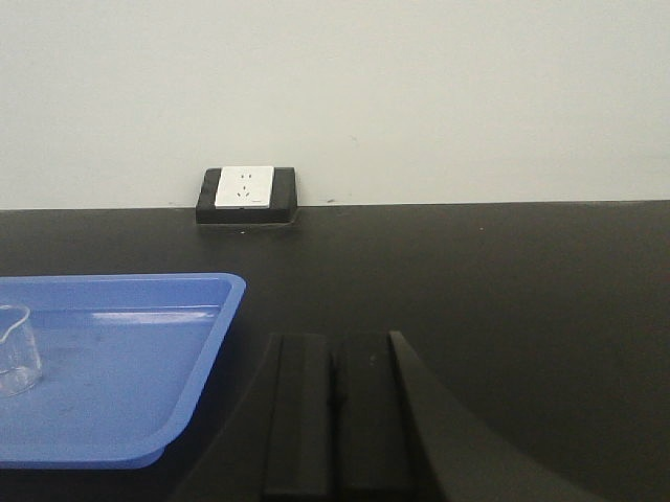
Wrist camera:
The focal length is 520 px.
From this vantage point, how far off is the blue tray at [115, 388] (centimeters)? 39.9 centimetres.
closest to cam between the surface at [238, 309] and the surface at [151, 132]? The surface at [238, 309].
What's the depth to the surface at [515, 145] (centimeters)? 80.7 centimetres.
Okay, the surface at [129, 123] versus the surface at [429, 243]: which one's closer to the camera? The surface at [429, 243].
